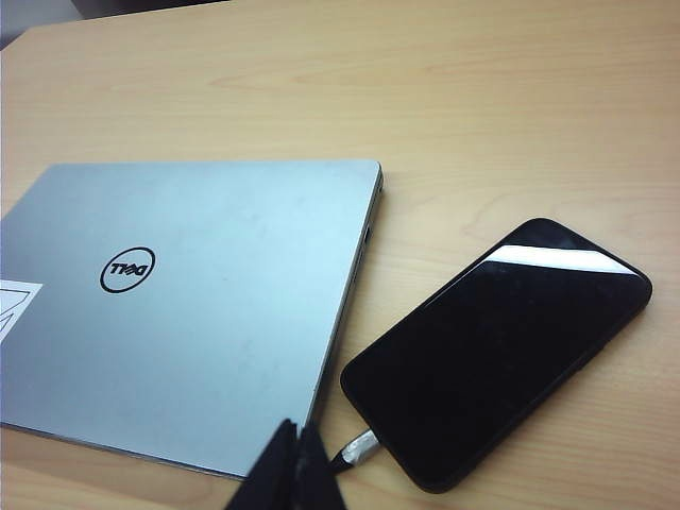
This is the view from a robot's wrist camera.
Need depth of the phone from the camera.
1) 25.1 centimetres
2) 52.9 centimetres
3) 111.4 centimetres
4) 234.8 centimetres
Answer:
1) 25.1 centimetres
I'd like the real length of the phone, please.
1) 8.3 centimetres
2) 16.3 centimetres
Answer:
2) 16.3 centimetres
Grasp planning: width of the phone?
1) 8.0 centimetres
2) 2.5 centimetres
3) 4.4 centimetres
4) 1.4 centimetres
Answer:
1) 8.0 centimetres
